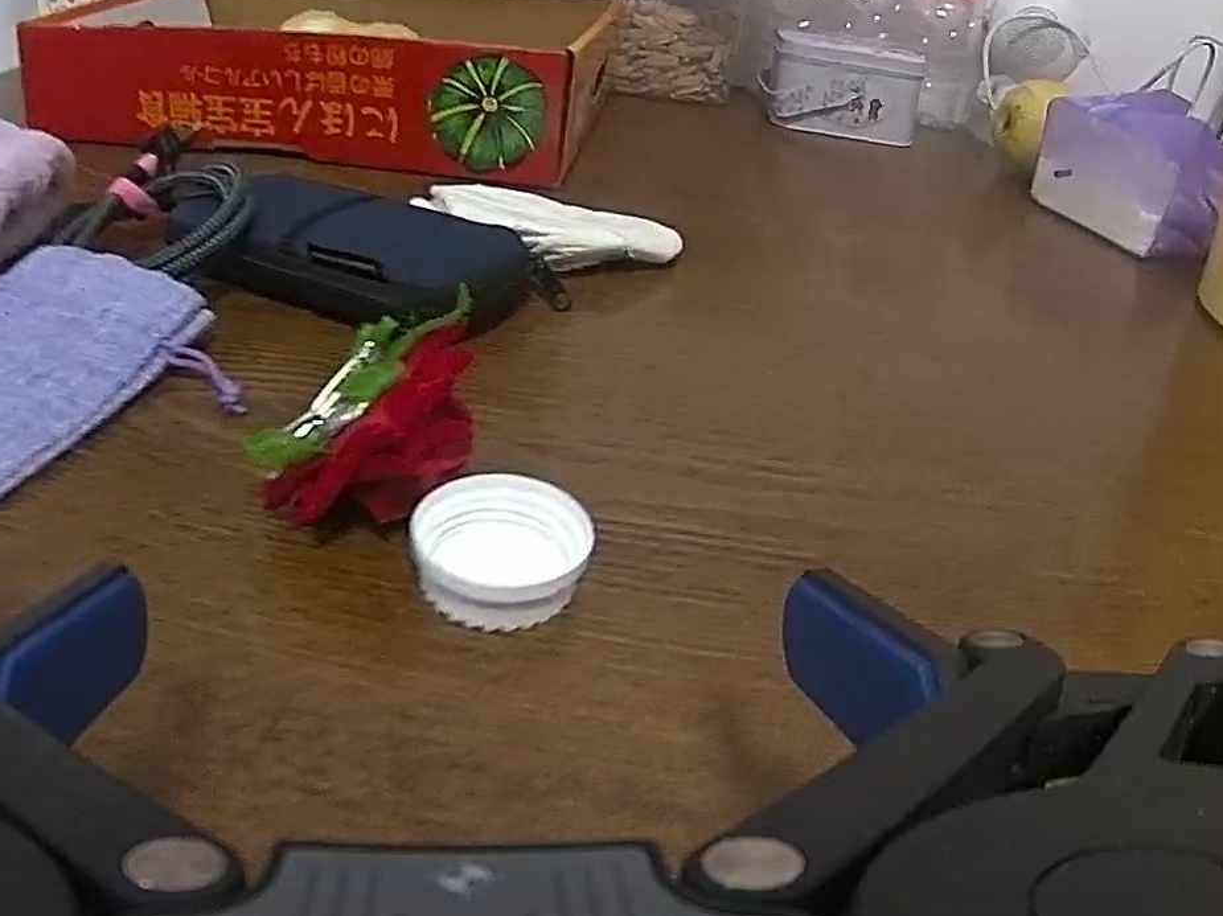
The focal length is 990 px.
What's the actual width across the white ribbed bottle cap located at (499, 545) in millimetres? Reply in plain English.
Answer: The white ribbed bottle cap located at (499, 545): about 40 millimeters.
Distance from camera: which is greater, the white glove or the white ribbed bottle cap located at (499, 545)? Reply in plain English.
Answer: It's the white glove.
